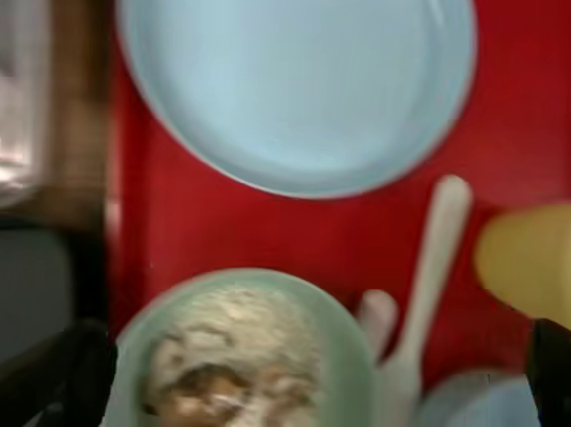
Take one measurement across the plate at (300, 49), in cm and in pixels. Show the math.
Actual size ≈ 18.5 cm
Edge pixels: (133, 73), (472, 73)
Size in the image = 472 - 133 = 339 px
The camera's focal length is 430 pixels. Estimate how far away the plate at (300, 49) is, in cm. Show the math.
Depth = focal length · actual size / size in the image = 430 · 18.5 / 339 = 23.5 cm
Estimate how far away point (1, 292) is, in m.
0.209
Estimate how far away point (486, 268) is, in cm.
25.4
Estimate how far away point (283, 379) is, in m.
0.235
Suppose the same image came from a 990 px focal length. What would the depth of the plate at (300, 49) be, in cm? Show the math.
Depth = focal length · actual size / size in the image = 990 · 18.5 / 339 = 54.0 cm
